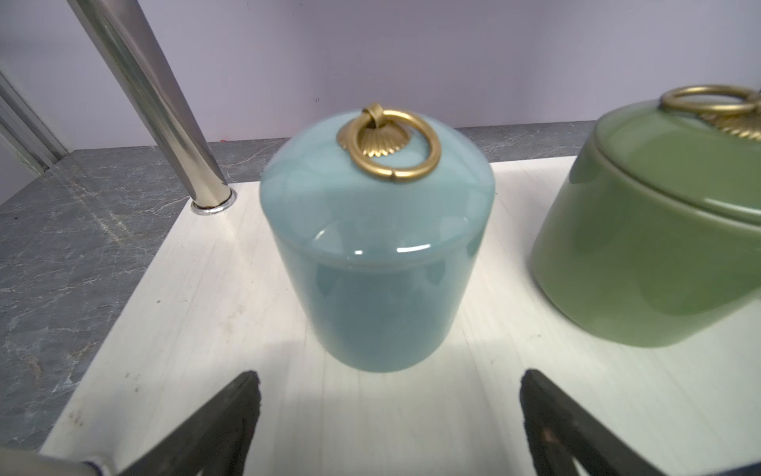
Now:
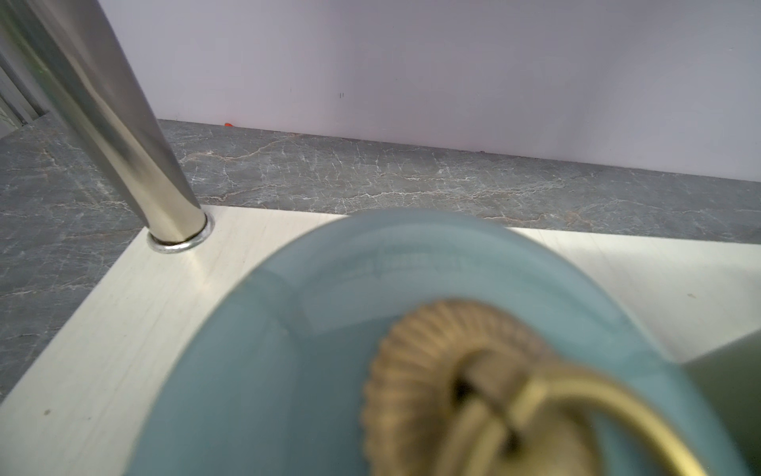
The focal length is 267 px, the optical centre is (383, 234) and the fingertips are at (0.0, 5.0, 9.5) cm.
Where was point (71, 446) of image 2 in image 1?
[179, 313]
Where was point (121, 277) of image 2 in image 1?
[181, 232]
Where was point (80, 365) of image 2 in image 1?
[170, 278]
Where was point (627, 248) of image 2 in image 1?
[545, 165]
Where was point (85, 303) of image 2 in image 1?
[161, 249]
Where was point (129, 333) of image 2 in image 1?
[196, 259]
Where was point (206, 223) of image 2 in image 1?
[231, 194]
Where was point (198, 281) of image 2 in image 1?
[235, 226]
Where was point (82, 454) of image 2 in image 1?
[187, 316]
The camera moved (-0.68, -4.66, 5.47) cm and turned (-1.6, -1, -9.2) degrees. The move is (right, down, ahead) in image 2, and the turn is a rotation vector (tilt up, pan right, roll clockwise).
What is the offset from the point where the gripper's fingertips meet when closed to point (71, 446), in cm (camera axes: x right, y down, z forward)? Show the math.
Same point in image 1: (179, 313)
Lens distortion: small
With the camera's turn undone = (179, 313) rotated by (1.6, 1, 9.2) degrees = (178, 272)
Disparity in y = 272 - 446 = -174 px
Pixels from centre = 272 - 234 = 38 px
Depth = (focal length * move down - pixels from centre * move ahead) / disparity = (267 * (-4.66) - 38 * 5.47) / (-174) = (-1244.22 - 207.86) / (-174) = -1452.08 / (-174) = 8.3 cm
Right of the camera ~ -9.8 cm
Down from the camera ~ 6.2 cm
From the fingertips = (right, down, depth) - fingertips = (-9.8, 6.2, 8.3) - (0.0, 5.0, 9.5) = (-9.8, 1.2, -1.2) cm
Between the fingers? no
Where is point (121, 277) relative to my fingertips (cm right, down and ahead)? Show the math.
Same point in image 1: (181, 232)
Lens distortion: small
With the camera's turn undone = (181, 232) rotated by (1.6, 1, 9.2) degrees = (191, 193)
Disparity in y = 193 - 277 = -84 px
Pixels from centre = 193 - 234 = -41 px
Depth = (focal length * move down - pixels from centre * move ahead) / disparity = (267 * (-4.66) - (-41) * 5.47) / (-84) = (-1244.22 - (-224.27)) / (-84) = -1019.95 / (-84) = 12.1 cm
Right of the camera ~ -11.9 cm
Down from the camera ~ 1.8 cm
From the fingertips = (right, down, depth) - fingertips = (-11.9, 1.8, 12.1) - (0.0, 5.0, 9.5) = (-11.9, -3.2, 2.6) cm
Between the fingers? no
